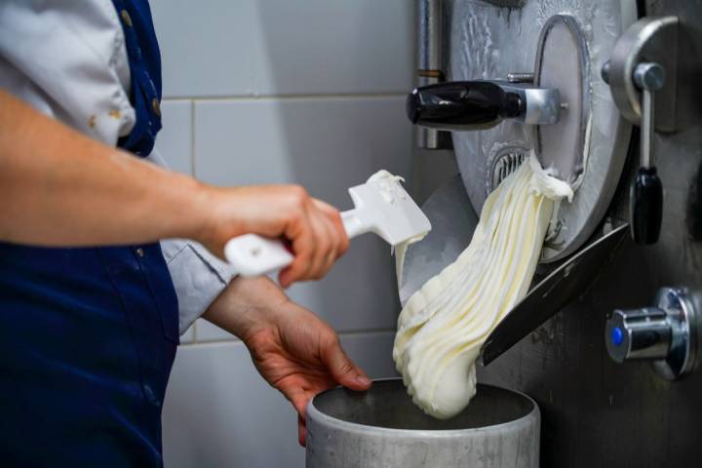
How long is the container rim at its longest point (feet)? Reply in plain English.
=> About 0.8 ft, I think.
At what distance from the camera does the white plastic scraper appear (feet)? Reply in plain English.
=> The white plastic scraper sits about 4.8 ft away.
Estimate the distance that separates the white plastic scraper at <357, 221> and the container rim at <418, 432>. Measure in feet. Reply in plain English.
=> Straight line: 0.9 ft.
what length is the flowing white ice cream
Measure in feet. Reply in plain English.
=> close to 1.0 ft
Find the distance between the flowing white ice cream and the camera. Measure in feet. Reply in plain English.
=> 5.6 ft.
